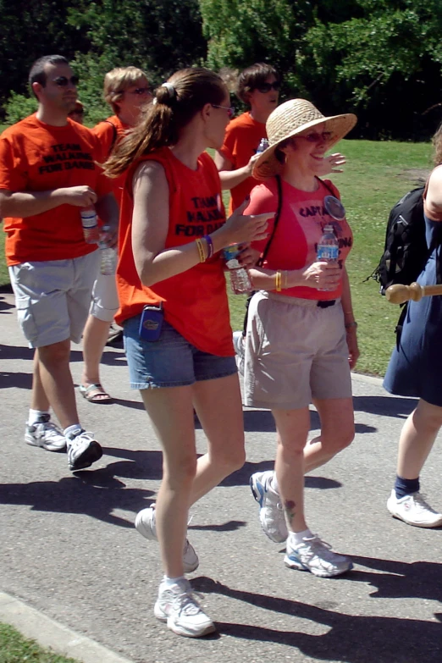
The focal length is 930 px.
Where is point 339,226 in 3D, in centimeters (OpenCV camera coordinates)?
(46, -41, 364)

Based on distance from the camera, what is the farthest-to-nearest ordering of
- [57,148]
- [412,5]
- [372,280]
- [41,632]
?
[412,5], [372,280], [57,148], [41,632]

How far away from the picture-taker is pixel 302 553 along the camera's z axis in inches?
147

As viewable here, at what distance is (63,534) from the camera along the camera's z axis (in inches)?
162

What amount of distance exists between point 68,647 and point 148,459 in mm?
2118

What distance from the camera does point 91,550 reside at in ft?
12.9

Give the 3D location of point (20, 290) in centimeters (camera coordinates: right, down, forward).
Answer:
(-108, -22, 501)

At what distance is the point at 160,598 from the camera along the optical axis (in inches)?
130

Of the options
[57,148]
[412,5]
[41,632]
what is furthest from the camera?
[412,5]

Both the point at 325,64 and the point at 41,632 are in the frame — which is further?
the point at 325,64

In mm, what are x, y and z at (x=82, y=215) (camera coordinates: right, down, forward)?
(-729, -611, 4902)

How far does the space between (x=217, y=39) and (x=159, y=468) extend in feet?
79.2

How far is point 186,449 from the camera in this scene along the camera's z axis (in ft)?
10.5

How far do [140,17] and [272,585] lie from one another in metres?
30.7

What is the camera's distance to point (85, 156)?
4992mm

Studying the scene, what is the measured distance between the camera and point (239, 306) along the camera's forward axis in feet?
29.7

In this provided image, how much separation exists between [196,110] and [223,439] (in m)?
1.16

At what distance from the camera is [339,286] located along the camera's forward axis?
3.71 m

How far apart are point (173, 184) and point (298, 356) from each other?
914mm

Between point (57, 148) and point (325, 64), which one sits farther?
point (325, 64)

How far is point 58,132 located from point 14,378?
239 centimetres

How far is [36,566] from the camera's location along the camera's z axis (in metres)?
3.77

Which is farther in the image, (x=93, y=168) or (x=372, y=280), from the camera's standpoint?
(x=372, y=280)
